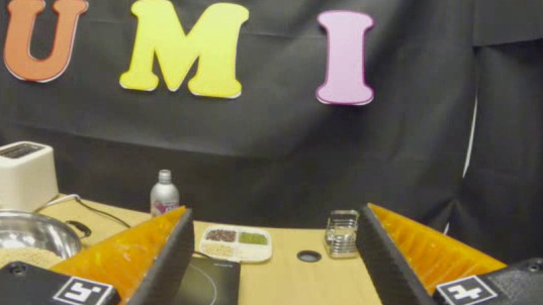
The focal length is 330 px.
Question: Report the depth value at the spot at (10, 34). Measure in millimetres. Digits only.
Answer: 810

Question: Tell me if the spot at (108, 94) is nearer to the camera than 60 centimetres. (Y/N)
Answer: N.

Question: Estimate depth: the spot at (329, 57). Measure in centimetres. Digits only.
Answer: 90.5

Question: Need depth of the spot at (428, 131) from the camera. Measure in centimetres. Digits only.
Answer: 93.1

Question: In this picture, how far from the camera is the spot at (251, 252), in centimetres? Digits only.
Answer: 70.7

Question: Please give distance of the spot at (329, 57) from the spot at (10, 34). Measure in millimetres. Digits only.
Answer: 1121

